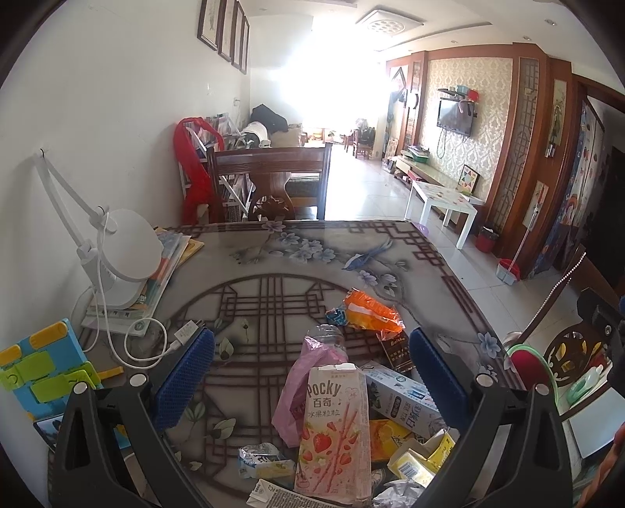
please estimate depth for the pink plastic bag The depth is 23.0 centimeters.
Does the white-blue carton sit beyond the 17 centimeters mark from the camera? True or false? True.
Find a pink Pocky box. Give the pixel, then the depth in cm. 336,430, 20.5 centimeters
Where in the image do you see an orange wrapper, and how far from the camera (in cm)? 371,313, 36.3 centimeters
